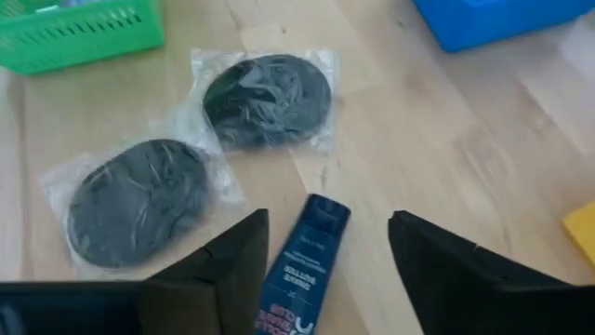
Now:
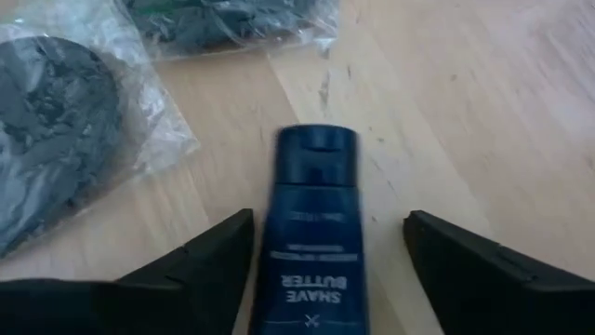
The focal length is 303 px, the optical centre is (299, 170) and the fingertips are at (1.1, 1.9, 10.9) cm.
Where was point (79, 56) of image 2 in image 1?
[186, 151]
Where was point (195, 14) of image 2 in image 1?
[251, 129]
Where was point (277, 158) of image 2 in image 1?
[304, 207]
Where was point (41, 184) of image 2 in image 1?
[164, 225]
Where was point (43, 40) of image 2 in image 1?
[166, 141]
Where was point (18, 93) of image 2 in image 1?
[153, 171]
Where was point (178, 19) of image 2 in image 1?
[240, 131]
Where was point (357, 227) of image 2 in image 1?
[331, 257]
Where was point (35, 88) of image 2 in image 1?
[162, 169]
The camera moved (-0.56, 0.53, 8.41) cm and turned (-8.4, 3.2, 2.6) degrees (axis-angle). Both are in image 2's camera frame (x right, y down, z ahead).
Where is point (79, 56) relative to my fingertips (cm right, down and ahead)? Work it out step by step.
Same point in image 1: (186, 151)
Lens distortion: small
Corrected for the turn = (186, 151) rotated by (8.4, -3.2, -2.6) degrees = (162, 111)
Disparity in x = 162 - 79 = 83 px
Pixels from centre = 162 - 299 = -137 px
Depth = (focal length × move right - pixels from centre × move ahead) / disparity = (303 × (-0.56) - (-137) × 8.41) / 83 = (-169.68 - (-1152.17)) / 83 = 982.49 / 83 = 11.8 cm
Right of the camera = (x - centre x) × depth / focal length = (79 - 299) × 11.8 / 303 = -8.6 cm
Down from the camera = (y - centre y) × depth / focal length = (56 - 170) × 11.8 / 303 = -4.4 cm
From the fingertips = (right, down, depth) - fingertips = (-8.6, -4.4, 11.8) - (1.1, 1.9, 10.9) = (-9.7, -6.3, 0.9) cm
Between the fingers? no
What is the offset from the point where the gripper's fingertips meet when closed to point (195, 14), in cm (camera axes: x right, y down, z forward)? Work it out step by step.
Same point in image 1: (251, 129)
Lens distortion: small
Corrected for the turn = (251, 129) rotated by (8.4, -3.2, -2.6) degrees = (229, 85)
Disparity in y = 85 - 14 = 71 px
Pixels from centre = 85 - 170 = -85 px
Depth = (focal length × move down - pixels from centre × move ahead) / disparity = (303 × 0.53 - (-85) × 8.41) / 71 = (160.59 - (-714.85)) / 71 = 875.44 / 71 = 12.3 cm
Right of the camera = (x - centre x) × depth / focal length = (195 - 299) × 12.3 / 303 = -4.2 cm
Down from the camera = (y - centre y) × depth / focal length = (14 - 170) × 12.3 / 303 = -6.3 cm
From the fingertips = (right, down, depth) - fingertips = (-4.2, -6.3, 12.3) - (1.1, 1.9, 10.9) = (-5.3, -8.2, 1.4) cm
Between the fingers? no
